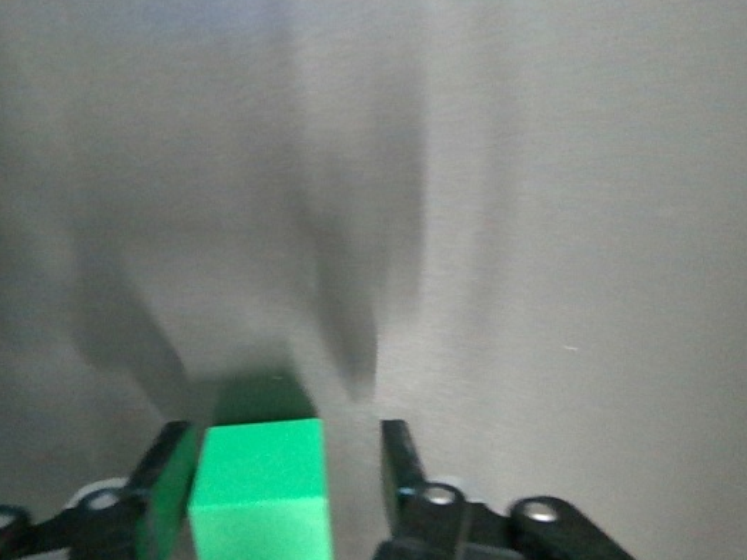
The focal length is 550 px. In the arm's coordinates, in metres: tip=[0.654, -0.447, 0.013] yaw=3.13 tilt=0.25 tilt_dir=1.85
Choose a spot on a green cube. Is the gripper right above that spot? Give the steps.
Green cube: at (263, 506)
Going straight down, the gripper lands at: (287, 472)
Offset right in the image ≈ -0.006 m
Offset up in the image ≈ 0.016 m, after correcting for the viewing angle (in raw pixels, the point is below the landing spot)
Image right, in the arm's axes = (cos(yaw), sin(yaw)) = (cos(3.13), sin(3.13)) = (-1.000, 0.012)
Image up, in the arm's axes = (-sin(yaw), cos(yaw)) = (-0.012, -1.000)
Move = offset right * image right + offset up * image up = -0.006 * (-1.000, 0.012) + 0.016 * (-0.012, -1.000) = (0.006, -0.016) m
New position = tip + move = (0.654, -0.447) + (0.006, -0.016) = (0.660, -0.463) m
Distance to move = sqrt(0.006^2 + (-0.016)^2) = 0.017 m
Lined up (within 0.02 m)? 0.017 < 0.02, so yes
